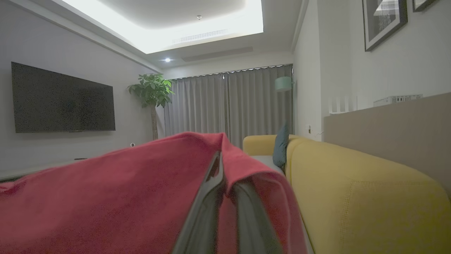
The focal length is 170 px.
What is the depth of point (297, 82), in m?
2.98
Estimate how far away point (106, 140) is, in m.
2.77
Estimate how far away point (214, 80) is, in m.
3.94
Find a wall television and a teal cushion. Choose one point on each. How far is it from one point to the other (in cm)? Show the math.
Wall television: at (63, 98), depth ≈ 209.1 cm
Teal cushion: at (280, 146), depth ≈ 183.5 cm
Difference across the image ≈ 266.7 cm
Depth difference = 209.1 - 183.5 = 25.6 cm
Total distance = sqrt(difference across the image^2 + depth difference^2) = sqrt(266.7^2 + 25.6^2) = 267.9 cm
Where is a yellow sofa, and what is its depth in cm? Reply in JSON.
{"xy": [352, 190], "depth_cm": 49.4}
